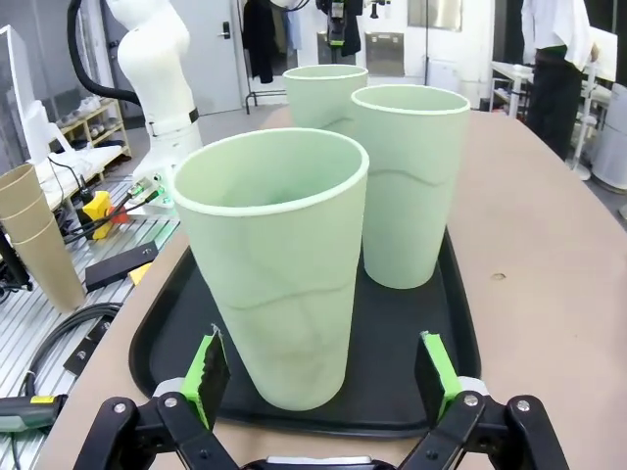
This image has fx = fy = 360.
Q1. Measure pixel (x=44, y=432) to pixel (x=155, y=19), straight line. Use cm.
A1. Pixel (x=44, y=432) and pixel (x=155, y=19) sit about 70.5 cm from each other.

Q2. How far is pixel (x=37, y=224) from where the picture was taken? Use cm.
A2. The z-distance from the camera to pixel (x=37, y=224) is 40.2 cm.

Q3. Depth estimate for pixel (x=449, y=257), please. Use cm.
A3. Pixel (x=449, y=257) appears at a camera distance of 31.4 cm.

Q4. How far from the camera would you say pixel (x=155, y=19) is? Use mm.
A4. In camera coordinates, pixel (x=155, y=19) has a depth of 533 mm.

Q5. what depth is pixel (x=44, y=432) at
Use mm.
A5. Measured from the camera, pixel (x=44, y=432) is 302 mm away.

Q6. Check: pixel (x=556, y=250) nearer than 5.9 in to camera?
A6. Nope

